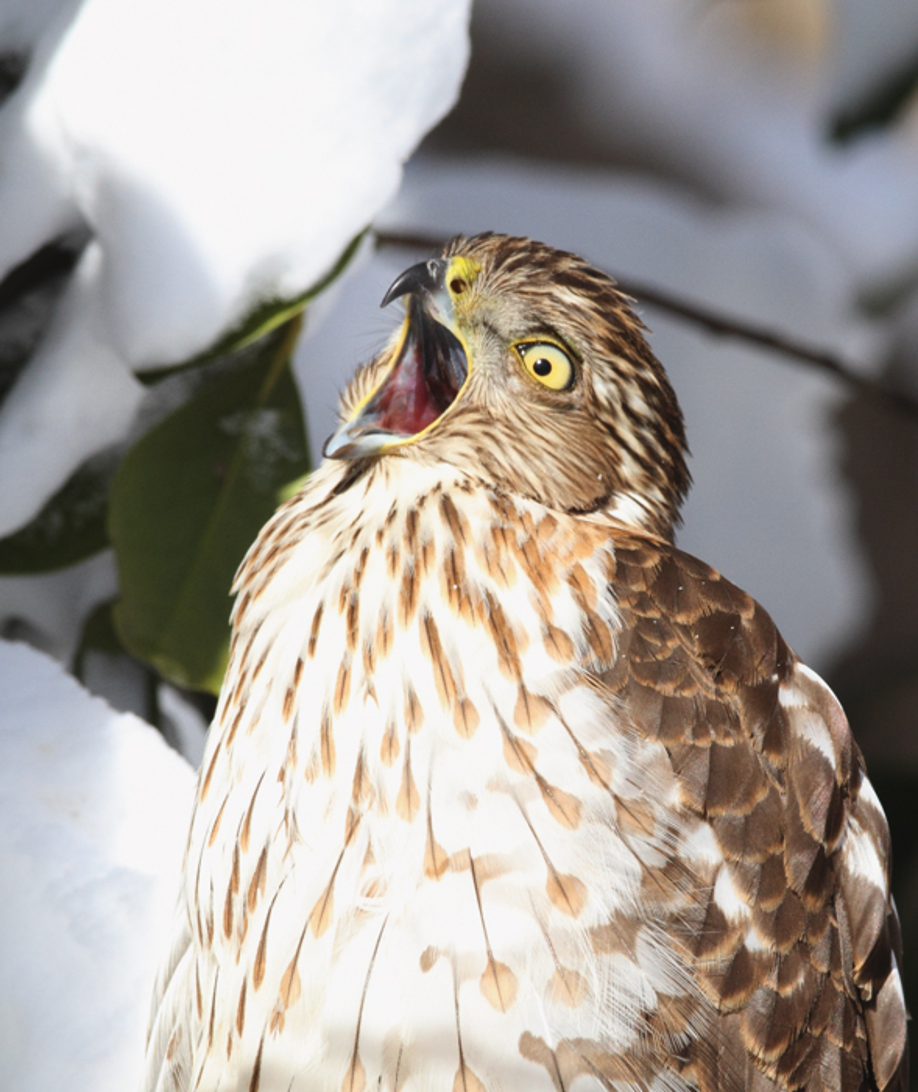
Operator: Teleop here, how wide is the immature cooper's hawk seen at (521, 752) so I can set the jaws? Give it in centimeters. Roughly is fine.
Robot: 15 cm.
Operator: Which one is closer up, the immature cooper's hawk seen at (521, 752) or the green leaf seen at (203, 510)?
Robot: The immature cooper's hawk.
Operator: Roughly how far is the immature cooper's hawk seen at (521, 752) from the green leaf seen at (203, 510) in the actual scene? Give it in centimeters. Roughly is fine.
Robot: 12 cm.
